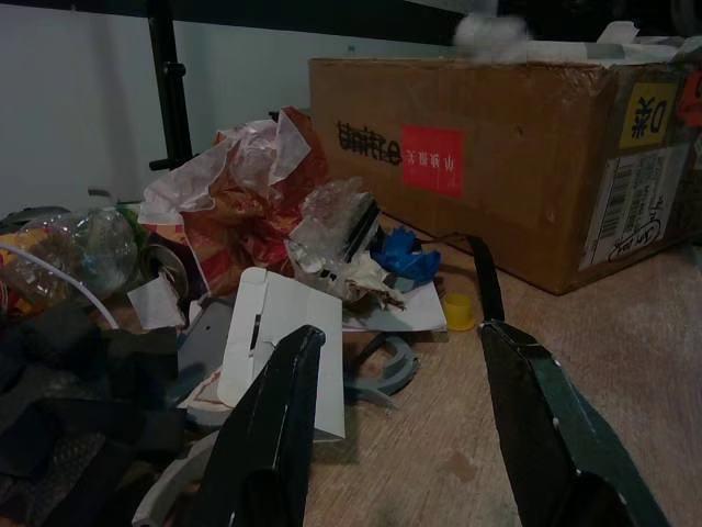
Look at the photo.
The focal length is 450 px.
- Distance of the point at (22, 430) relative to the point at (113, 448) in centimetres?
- A string stretched from the point at (113, 448) to the point at (22, 430) would measure 2.8 centimetres.
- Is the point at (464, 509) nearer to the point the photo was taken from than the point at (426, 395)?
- Yes.
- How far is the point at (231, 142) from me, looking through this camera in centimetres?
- The estimated depth of the point at (231, 142) from the camera is 29.9 centimetres.
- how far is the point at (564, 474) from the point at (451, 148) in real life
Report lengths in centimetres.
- The point at (564, 474) lies at a distance from the point at (451, 148) of about 36.7 centimetres.
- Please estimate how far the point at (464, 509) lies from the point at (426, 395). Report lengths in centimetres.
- The point at (464, 509) and the point at (426, 395) are 7.3 centimetres apart.
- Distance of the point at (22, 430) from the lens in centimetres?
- The point at (22, 430) sits 14.2 centimetres from the camera.
